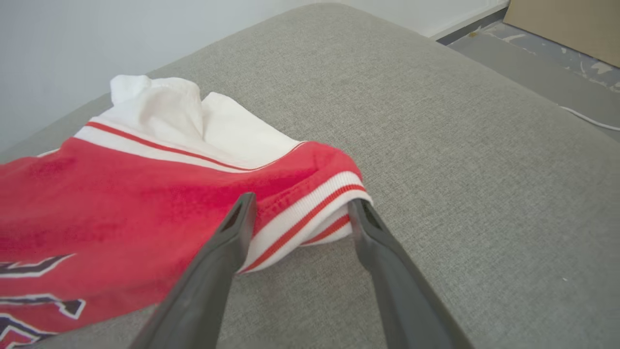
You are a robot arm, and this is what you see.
**Looking at this photo, is point (390, 69) farther from the camera than point (121, 21)?
A) No B) Yes**
A) No

**What distance separates point (316, 316) from the camera?
A) 261 mm B) 122 mm**
B) 122 mm

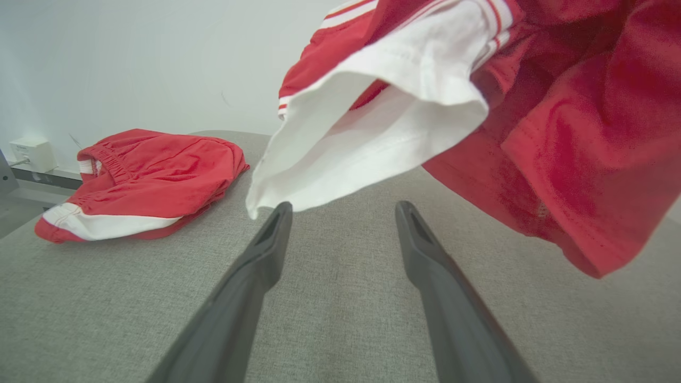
**Looking at this photo, is point (165, 157) farther from the camera than point (594, 324)?
A) No B) Yes**
B) Yes

**What distance separates point (189, 298) from the camera?
A) 127 mm B) 199 mm C) 312 mm**
B) 199 mm

